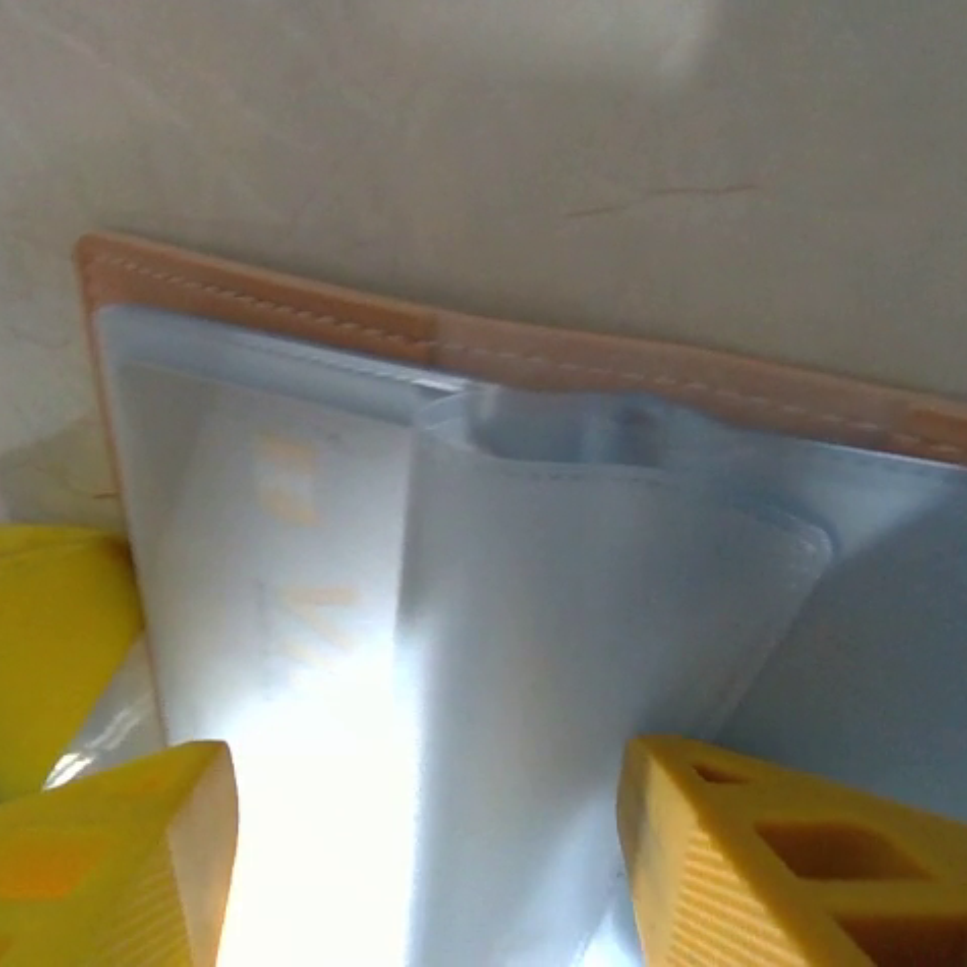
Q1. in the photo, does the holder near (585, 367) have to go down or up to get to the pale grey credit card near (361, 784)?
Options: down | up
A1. down

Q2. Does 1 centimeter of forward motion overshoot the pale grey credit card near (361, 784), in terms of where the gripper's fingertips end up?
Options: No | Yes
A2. No

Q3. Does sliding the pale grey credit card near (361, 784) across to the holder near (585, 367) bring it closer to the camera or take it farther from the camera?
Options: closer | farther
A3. closer

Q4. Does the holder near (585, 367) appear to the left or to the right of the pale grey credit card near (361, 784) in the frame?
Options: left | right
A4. right

